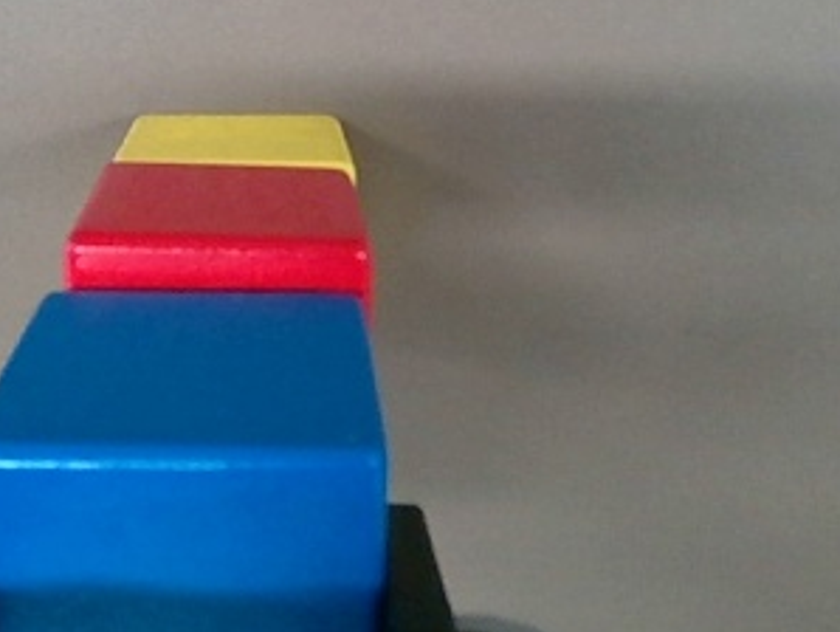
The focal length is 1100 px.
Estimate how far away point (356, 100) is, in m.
0.265
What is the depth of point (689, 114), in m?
0.266
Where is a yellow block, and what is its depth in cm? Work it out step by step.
Pixel: (238, 142)
Edge pixels: (130, 129), (349, 150)
Apparent span = √((349 − 130)² + (150 − 129)²) = 220 px
True span ≈ 5.1 cm
Depth = focal length × true span ÷ apparent span = 1100 × 5.1 ÷ 220 = 25.5 cm
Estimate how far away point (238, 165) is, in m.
0.216
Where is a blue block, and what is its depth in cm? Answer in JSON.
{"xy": [170, 537], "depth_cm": 12.4}
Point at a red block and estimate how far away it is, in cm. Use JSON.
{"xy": [221, 232], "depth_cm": 17.5}
